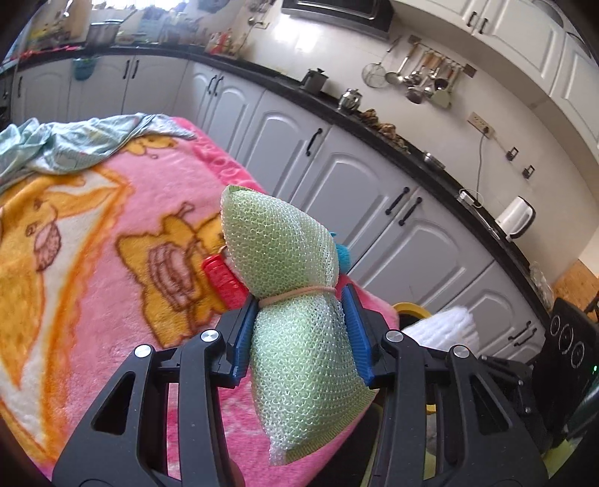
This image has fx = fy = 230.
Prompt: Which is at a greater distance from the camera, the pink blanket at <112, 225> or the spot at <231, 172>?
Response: Probably the spot at <231, 172>.

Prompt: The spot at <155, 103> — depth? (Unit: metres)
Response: Approximately 1.165 metres.

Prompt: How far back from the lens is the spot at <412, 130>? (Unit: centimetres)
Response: Somewhere near 108.5 centimetres.

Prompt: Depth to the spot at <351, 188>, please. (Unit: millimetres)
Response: Looks like 841 millimetres.

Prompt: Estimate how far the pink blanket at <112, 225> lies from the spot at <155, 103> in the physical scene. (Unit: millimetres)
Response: Looks like 1513 millimetres.

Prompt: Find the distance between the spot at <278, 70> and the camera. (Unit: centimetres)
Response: It's about 139.0 centimetres away.

